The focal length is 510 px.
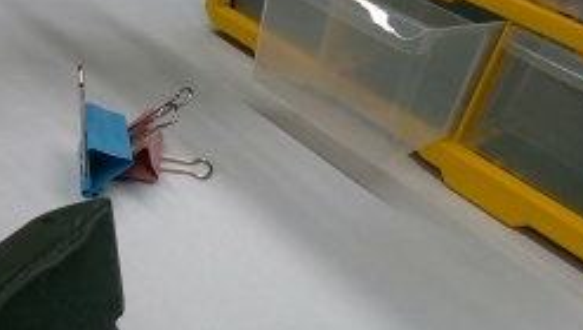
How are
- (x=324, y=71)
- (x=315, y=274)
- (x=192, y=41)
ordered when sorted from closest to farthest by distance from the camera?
1. (x=315, y=274)
2. (x=324, y=71)
3. (x=192, y=41)

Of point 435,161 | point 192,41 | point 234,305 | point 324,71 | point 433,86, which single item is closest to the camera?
point 234,305

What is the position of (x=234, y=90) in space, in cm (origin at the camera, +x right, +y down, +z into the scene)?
(-4.0, -5.3, 37.7)

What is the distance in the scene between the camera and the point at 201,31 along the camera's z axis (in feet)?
1.523

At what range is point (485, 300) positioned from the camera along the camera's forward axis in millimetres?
242

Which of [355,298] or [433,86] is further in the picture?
[433,86]

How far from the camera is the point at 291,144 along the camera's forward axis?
0.329 metres

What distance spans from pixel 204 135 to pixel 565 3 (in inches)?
8.47

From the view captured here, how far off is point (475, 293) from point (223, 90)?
0.725 ft

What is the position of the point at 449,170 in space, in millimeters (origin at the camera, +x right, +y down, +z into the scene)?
(102, 4, 325)

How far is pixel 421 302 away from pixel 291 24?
0.171 metres

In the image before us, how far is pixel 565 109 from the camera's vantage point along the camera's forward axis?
10.92 inches

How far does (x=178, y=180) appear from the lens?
268 mm

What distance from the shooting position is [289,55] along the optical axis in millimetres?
311

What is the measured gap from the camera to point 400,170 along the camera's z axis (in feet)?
1.102

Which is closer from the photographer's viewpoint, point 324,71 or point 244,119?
point 324,71

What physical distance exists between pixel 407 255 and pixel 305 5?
0.147m

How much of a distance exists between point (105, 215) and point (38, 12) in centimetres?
38.8

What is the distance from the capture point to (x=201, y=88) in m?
0.368

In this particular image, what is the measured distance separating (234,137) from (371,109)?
0.089 meters

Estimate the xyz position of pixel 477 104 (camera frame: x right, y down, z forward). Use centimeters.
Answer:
(11.5, -3.7, 31.0)

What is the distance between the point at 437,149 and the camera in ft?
1.070

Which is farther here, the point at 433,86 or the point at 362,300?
the point at 433,86
